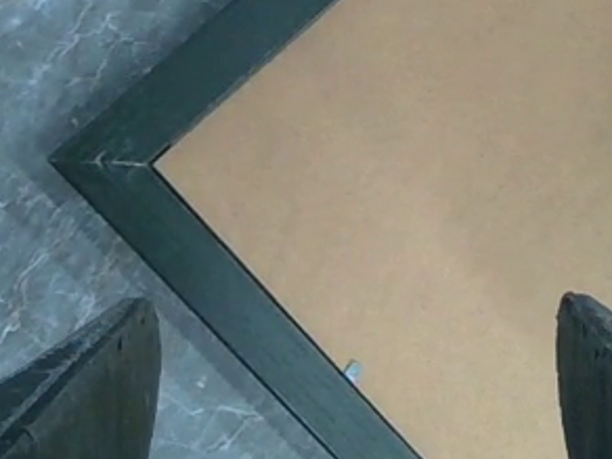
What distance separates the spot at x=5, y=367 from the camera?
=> It's roughly 26.6 centimetres from the lens.
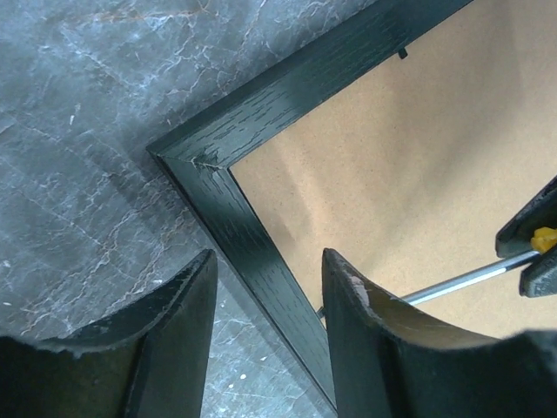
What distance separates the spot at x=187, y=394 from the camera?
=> It's roughly 9.4 centimetres from the lens.
